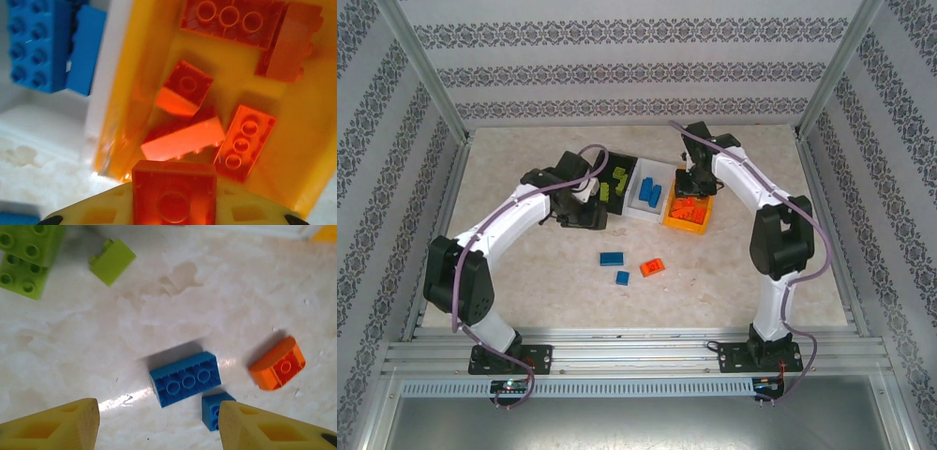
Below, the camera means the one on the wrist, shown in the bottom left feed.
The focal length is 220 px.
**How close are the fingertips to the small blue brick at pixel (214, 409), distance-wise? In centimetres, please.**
Around 15.0 centimetres.

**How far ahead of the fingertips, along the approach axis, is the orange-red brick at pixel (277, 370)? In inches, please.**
Around 4.9 inches.

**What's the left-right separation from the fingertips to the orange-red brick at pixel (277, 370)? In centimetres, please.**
12.8 centimetres to the right.

